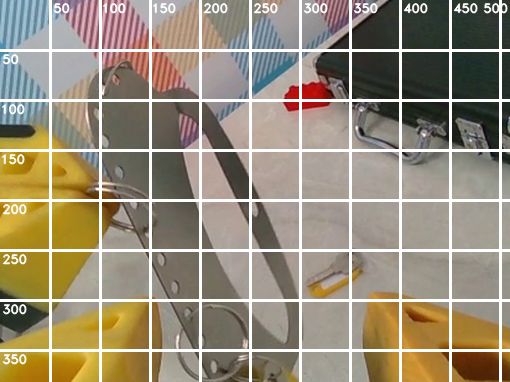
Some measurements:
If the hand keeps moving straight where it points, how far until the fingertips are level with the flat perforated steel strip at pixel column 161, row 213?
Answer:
About 5.8 cm
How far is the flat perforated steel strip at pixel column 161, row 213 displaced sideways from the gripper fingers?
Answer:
3.0 cm to the left
